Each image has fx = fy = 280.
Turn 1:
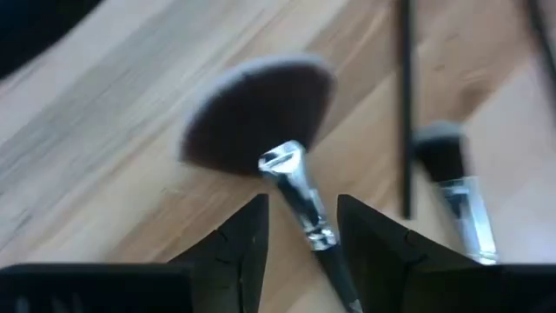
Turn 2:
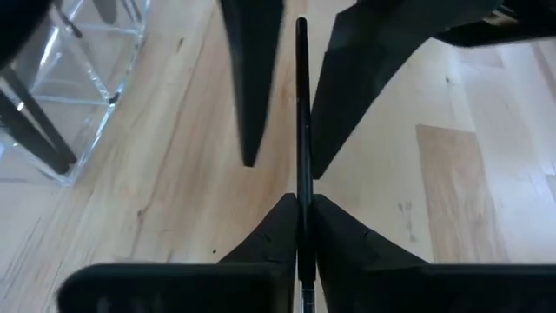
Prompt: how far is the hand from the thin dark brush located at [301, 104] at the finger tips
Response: 1.6 in

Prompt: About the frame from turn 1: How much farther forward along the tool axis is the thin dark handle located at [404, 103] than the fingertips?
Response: 1.5 in

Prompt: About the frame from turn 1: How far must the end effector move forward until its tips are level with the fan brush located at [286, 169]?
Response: 0.5 in

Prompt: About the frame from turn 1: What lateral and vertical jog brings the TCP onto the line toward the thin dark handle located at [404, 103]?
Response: right by 1.9 in, up by 1.4 in

